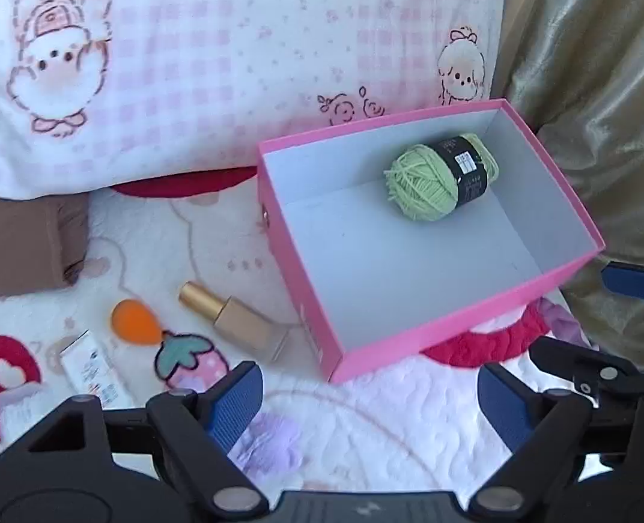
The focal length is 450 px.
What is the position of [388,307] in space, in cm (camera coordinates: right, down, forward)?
(6.5, 4.6, 44.0)

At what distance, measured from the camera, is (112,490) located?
60 millimetres

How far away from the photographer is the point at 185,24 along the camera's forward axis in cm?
35.8

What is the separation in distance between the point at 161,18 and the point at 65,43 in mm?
90

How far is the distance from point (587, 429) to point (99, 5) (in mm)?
416

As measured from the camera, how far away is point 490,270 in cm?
46.6

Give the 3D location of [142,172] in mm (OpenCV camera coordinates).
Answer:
(-177, -86, 409)

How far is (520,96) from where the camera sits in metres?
0.675

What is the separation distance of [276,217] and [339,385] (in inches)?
6.35

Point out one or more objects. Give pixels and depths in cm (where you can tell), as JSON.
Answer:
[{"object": "gold-capped bottle", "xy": [236, 327], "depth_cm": 39.7}, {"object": "pink checked pillow", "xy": [242, 15], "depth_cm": 38.4}, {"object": "pink box", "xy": [458, 327]}, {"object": "orange sponge", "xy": [134, 321], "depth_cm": 38.1}, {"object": "small white carton", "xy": [92, 375], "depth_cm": 36.4}, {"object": "green yarn ball", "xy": [440, 177], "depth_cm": 43.4}]

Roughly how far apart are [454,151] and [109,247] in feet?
1.233

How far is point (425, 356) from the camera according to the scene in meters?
0.420

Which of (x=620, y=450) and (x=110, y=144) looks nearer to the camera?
(x=620, y=450)

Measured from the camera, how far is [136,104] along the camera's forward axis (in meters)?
0.361

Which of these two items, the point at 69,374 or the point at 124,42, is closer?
the point at 124,42

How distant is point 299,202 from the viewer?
1.588ft

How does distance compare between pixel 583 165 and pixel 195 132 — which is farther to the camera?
pixel 583 165

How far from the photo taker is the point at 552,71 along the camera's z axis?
0.633 m
